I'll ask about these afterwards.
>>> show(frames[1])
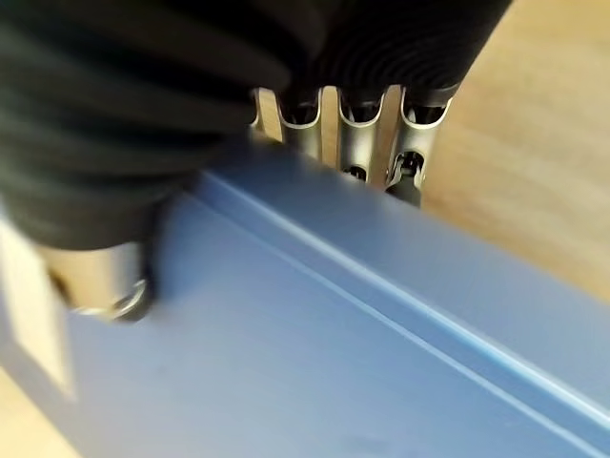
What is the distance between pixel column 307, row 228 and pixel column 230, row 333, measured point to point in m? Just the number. 0.047
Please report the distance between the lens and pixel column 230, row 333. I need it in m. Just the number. 0.096
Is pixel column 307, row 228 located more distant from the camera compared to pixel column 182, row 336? no
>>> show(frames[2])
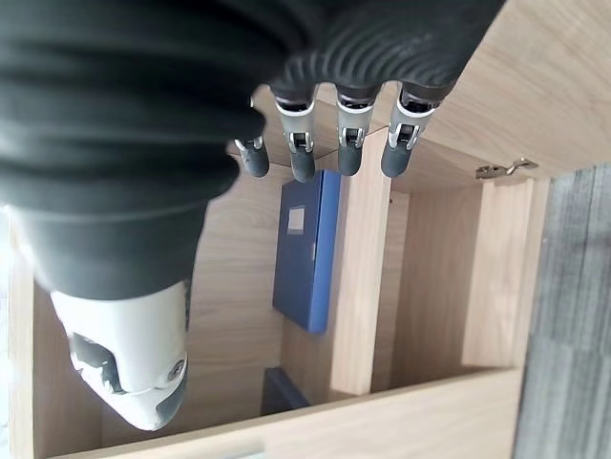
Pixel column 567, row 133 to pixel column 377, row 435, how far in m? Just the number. 0.518
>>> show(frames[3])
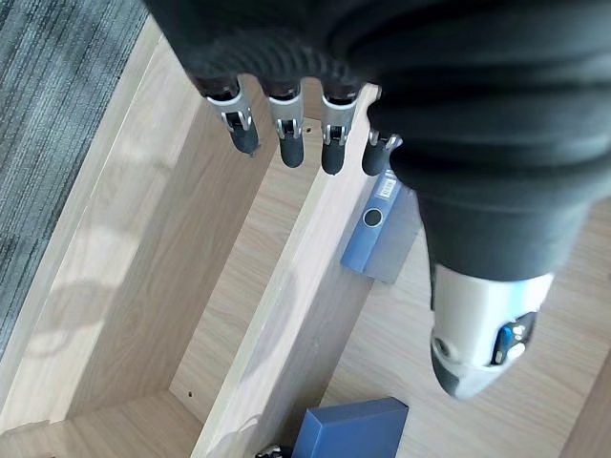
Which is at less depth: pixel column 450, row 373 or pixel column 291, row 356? pixel column 450, row 373
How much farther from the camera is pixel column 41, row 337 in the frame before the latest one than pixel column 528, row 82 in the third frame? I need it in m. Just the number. 0.223
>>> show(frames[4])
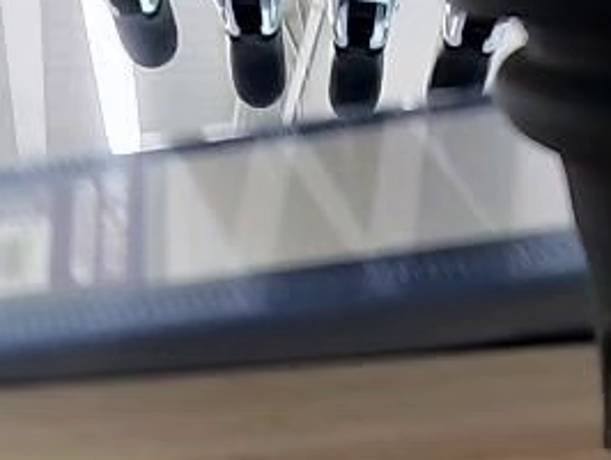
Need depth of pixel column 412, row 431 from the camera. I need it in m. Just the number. 0.120
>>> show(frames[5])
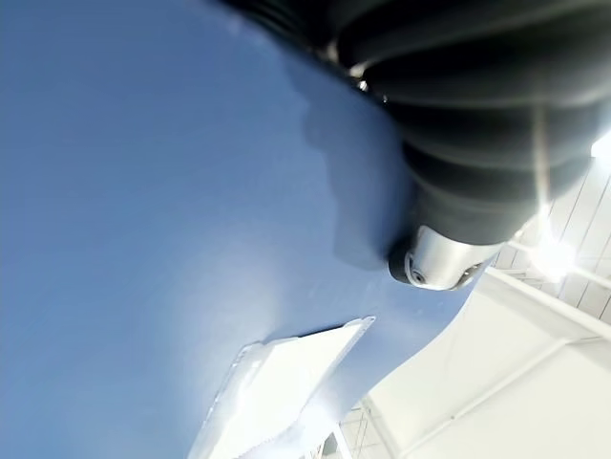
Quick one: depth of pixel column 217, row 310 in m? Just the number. 0.086
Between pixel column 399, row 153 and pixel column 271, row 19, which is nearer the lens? pixel column 271, row 19
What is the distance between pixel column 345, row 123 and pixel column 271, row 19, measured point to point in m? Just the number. 0.025
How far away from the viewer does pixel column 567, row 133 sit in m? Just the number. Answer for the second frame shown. 0.428
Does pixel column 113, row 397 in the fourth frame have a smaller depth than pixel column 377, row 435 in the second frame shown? yes
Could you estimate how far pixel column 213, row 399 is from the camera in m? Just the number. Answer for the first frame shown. 0.120
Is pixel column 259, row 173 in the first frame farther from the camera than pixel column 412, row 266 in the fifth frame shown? no
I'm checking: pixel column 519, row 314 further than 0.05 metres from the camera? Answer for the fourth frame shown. yes
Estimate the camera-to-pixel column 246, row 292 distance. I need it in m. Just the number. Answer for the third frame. 0.665
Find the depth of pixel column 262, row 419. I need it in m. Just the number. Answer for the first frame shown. 0.106
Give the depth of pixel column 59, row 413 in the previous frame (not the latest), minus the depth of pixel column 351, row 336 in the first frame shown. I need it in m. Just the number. 0.047
